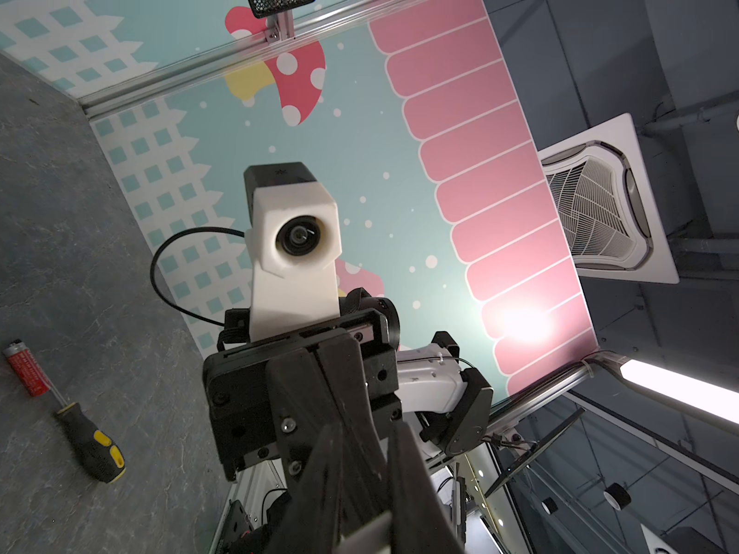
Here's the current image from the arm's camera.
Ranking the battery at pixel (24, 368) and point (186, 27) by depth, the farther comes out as point (186, 27).
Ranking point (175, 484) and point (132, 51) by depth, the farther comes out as point (132, 51).
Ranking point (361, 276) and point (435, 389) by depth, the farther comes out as point (361, 276).
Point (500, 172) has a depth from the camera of 81.0 cm.
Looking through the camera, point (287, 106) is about 70.5 cm away.
